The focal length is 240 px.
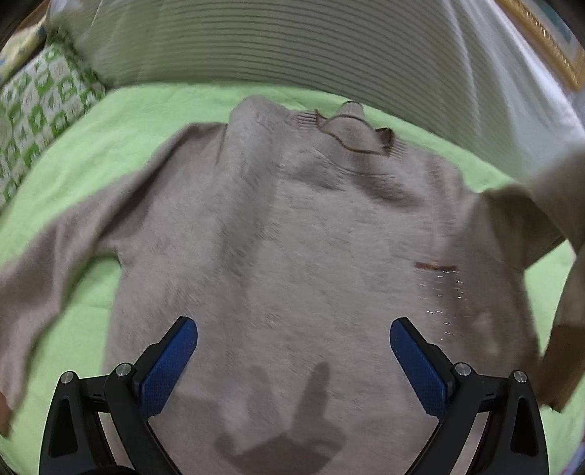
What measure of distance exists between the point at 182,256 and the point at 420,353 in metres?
0.151

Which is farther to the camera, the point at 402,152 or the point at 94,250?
the point at 402,152

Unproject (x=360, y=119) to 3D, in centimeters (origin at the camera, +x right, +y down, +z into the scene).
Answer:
(7.4, -13.2, 23.4)

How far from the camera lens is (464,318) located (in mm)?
171

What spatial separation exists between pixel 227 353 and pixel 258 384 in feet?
0.090

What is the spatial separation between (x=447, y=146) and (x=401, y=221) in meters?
0.255

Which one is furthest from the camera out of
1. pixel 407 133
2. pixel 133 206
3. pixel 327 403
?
pixel 407 133

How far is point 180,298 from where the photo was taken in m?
0.144

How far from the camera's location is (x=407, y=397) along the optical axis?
0.131 meters

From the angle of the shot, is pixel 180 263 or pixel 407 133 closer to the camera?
pixel 180 263

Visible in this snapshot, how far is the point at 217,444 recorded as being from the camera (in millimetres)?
99

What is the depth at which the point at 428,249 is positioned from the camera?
199 millimetres

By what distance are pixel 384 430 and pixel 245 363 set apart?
11.2cm

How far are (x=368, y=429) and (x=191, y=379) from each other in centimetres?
12.3

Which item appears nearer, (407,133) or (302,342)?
(302,342)

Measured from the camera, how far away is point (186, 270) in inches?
5.76

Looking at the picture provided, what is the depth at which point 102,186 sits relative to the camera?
0.180 metres

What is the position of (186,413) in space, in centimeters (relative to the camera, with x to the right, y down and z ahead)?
(-6.7, 10.8, 10.6)

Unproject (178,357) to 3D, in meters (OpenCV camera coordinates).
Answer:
(-0.048, 0.050, 0.083)

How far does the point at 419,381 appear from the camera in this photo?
0.071 meters

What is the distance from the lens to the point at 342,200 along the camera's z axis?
201mm

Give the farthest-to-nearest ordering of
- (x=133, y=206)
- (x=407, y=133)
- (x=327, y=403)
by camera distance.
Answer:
(x=407, y=133) → (x=133, y=206) → (x=327, y=403)

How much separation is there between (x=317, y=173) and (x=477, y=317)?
0.211 meters
